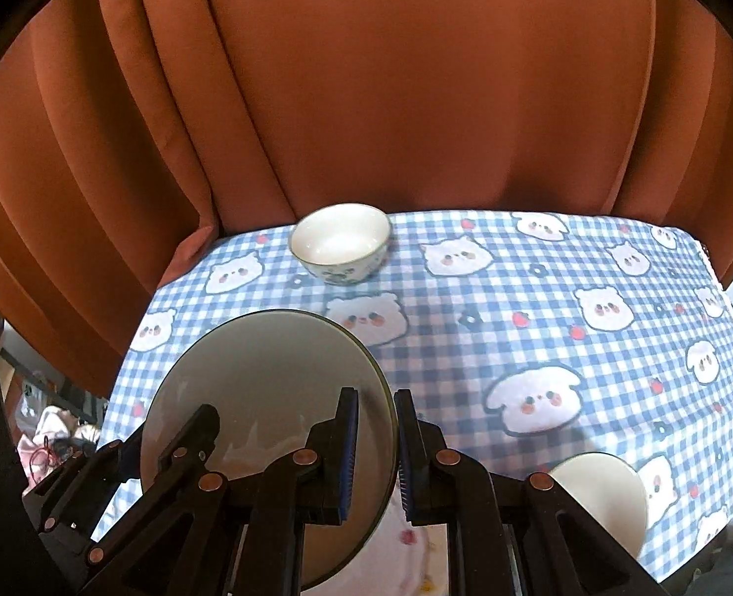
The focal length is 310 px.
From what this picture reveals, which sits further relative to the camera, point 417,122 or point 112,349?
point 112,349

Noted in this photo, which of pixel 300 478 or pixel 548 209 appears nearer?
pixel 300 478

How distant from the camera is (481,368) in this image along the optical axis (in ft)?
0.988

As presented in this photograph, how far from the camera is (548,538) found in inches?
1.59

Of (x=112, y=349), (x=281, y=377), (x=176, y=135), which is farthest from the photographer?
(x=112, y=349)

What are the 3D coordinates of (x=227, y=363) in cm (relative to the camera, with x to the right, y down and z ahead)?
(-6.9, 3.1, 13.8)

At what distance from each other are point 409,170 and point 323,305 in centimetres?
24.3

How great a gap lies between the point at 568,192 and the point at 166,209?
2.444 ft

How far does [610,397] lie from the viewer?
250mm

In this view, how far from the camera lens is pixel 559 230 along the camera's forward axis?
17.39 inches

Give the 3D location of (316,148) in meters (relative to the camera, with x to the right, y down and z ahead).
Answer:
(-0.073, -0.218, 0.401)

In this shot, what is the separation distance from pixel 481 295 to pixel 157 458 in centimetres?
36.6

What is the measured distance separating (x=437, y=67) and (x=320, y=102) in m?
0.159

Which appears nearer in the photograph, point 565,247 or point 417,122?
point 417,122

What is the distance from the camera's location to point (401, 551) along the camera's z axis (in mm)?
160

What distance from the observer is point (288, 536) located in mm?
47

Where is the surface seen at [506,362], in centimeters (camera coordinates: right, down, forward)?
(15.2, 6.9, 30.1)

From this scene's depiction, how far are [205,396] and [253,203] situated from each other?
1.306 feet

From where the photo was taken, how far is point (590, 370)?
0.277 meters

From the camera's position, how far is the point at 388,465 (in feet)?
0.302

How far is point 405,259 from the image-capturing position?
0.424 m

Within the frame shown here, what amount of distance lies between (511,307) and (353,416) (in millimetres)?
316

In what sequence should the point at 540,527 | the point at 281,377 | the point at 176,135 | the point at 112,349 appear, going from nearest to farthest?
the point at 540,527 → the point at 281,377 → the point at 176,135 → the point at 112,349
